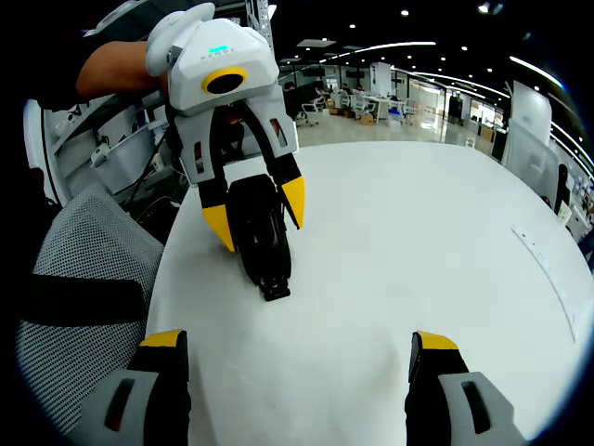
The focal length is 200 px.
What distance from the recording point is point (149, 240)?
244 mm

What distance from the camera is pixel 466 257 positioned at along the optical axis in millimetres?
178

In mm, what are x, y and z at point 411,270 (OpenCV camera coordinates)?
(118, 36, 180)

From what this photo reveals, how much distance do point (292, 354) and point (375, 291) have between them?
9.4cm

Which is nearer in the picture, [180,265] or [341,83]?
[180,265]

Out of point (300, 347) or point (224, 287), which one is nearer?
point (300, 347)

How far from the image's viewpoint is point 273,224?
15.7 cm

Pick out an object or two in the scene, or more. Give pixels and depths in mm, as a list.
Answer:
- tape measure (262, 233): 153 mm

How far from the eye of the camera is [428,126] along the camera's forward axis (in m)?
3.42

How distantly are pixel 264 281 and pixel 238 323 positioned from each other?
0.05m

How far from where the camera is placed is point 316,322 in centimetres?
15.5

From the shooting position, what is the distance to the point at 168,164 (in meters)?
0.90

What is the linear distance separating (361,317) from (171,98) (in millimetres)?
227

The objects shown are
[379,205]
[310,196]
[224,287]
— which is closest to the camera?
[224,287]

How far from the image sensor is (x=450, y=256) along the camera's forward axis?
7.23 inches

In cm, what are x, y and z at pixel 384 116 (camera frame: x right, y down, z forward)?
(186.0, -260.1, 340.5)

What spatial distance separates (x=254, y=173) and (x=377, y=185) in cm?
26.0

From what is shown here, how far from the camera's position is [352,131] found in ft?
10.22
